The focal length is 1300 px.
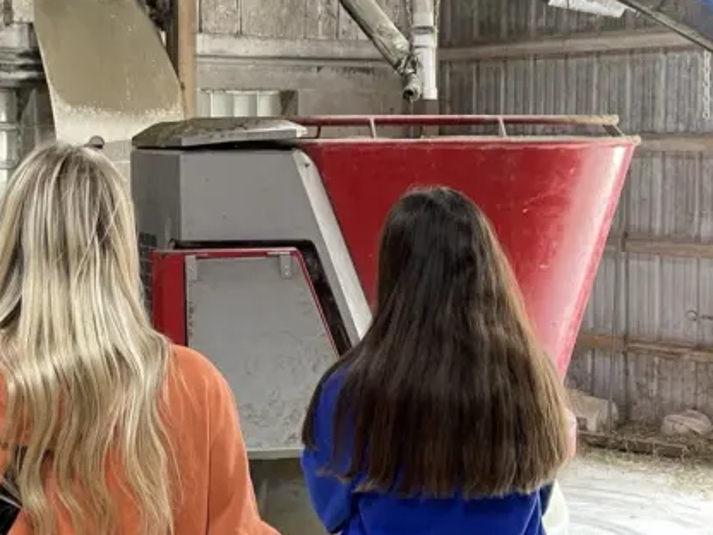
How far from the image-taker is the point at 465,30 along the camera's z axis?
8966 mm

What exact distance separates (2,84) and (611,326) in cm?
416

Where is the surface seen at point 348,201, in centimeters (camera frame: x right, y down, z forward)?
(-3, -22, 432)

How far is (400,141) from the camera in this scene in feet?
14.1

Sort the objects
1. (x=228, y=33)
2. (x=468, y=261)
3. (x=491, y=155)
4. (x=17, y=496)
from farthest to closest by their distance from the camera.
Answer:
(x=228, y=33) > (x=491, y=155) > (x=468, y=261) > (x=17, y=496)

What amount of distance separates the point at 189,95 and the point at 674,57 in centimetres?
298

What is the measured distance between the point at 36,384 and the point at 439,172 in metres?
2.90

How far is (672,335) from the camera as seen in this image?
8262 millimetres

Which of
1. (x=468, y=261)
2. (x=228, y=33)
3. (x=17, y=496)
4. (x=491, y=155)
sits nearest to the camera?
(x=17, y=496)

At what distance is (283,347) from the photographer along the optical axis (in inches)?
177

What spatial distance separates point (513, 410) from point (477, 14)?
23.3 ft

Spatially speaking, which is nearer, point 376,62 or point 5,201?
point 5,201

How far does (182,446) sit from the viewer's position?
5.27 ft

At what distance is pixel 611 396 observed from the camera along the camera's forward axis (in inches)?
336

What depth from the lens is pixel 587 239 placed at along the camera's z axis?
4.65 metres

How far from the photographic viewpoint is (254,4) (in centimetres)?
804

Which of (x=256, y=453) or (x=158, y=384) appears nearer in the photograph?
(x=158, y=384)

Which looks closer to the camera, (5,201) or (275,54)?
(5,201)

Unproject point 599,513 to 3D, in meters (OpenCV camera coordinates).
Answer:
(1.19, 1.21, 6.59)

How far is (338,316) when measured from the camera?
175 inches

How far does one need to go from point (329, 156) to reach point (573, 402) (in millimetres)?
4239

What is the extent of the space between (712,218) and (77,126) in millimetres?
3834

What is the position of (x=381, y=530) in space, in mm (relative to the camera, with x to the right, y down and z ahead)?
(38, 428, 2134)
